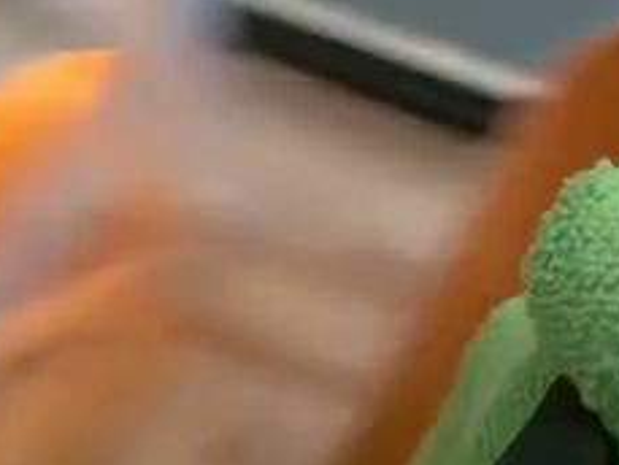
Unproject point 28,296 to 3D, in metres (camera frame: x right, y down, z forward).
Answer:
(-0.077, 0.019, 0.280)

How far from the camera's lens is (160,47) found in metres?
0.273

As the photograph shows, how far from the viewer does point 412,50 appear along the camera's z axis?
1.427 ft

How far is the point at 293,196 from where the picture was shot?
1.386ft

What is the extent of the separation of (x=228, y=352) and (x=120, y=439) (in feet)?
0.176

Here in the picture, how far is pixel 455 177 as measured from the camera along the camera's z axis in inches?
16.12

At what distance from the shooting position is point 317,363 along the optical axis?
0.382 meters

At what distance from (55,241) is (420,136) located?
207 millimetres

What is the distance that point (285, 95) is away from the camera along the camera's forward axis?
17.72 inches

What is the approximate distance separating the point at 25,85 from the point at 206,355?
0.133m

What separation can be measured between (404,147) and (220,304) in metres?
0.111

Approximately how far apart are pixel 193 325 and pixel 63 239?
0.137m

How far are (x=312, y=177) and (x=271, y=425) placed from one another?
0.118 metres

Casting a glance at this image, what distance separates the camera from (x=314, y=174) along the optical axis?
0.426 meters

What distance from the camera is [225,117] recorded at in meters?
0.453

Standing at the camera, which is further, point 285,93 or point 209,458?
point 285,93

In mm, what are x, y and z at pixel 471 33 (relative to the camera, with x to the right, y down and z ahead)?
(283, -348, 1531)

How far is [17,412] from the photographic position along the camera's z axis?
1.082 ft

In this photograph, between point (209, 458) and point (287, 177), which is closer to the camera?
point (209, 458)

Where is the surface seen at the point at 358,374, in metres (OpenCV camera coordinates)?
(0.021, 0.060, 0.375)
